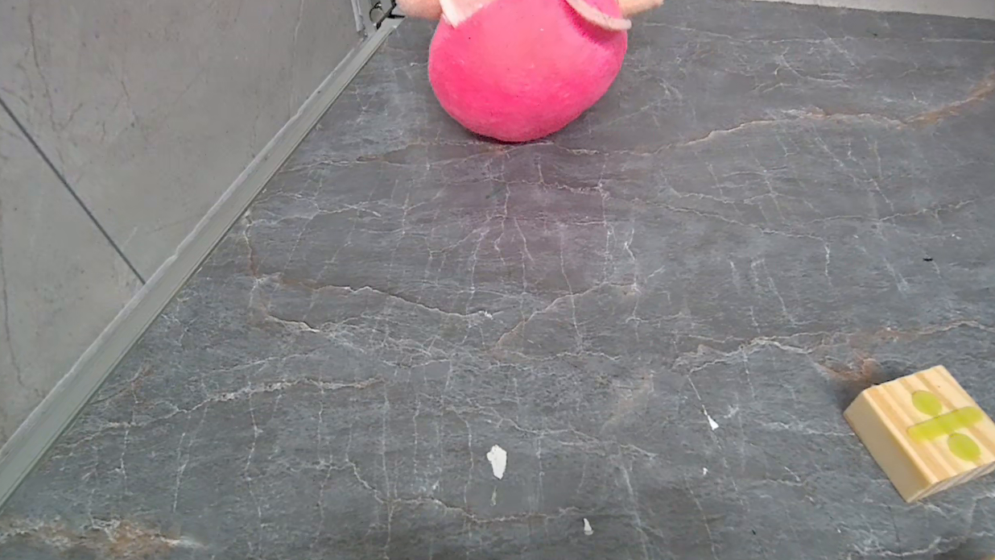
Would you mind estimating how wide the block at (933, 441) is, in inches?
1.3in
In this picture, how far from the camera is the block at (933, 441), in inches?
6.1in
